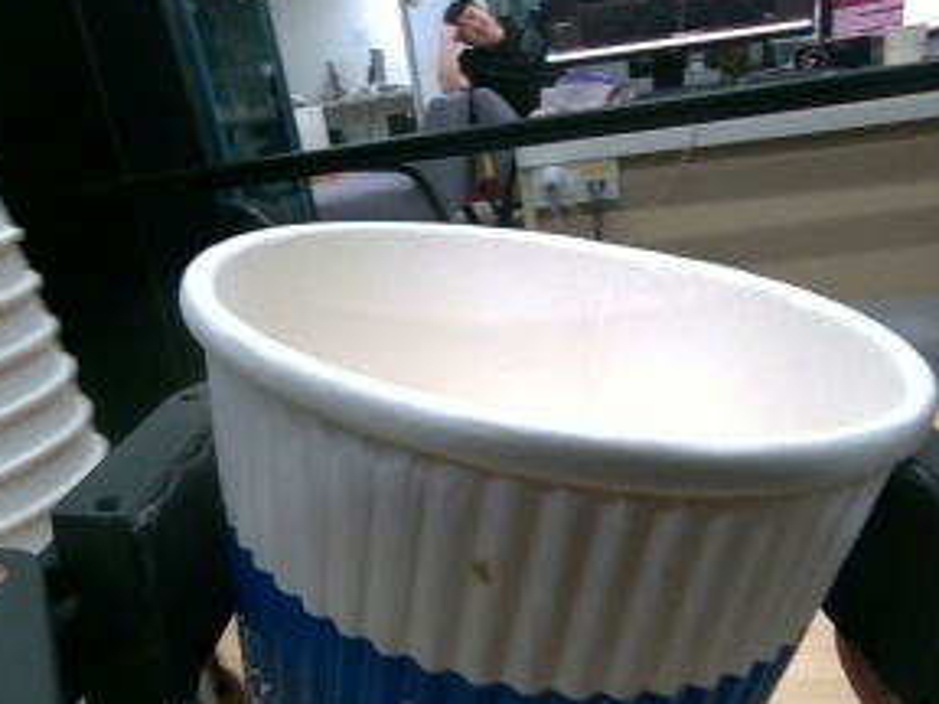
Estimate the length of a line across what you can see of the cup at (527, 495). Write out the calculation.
True size ≈ 5.6 cm
Endpoints: (223, 495), (875, 495)
Size in the image = 875 - 223 = 652 px
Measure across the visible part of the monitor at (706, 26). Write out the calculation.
True size ≈ 60.5 cm
Endpoints: (546, 26), (819, 26)
Size in the image = 819 - 546 = 273 px
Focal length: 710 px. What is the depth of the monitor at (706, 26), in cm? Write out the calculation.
Distance from the camera = focal length · true size / size in the image = 710 · 60.5 / 273 = 157.3 cm
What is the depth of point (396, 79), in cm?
393.5
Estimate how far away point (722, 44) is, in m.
1.60
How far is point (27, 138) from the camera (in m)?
1.21
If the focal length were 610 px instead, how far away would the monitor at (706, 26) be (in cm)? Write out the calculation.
Distance from the camera = focal length · true size / size in the image = 610 · 60.5 / 273 = 135.2 cm
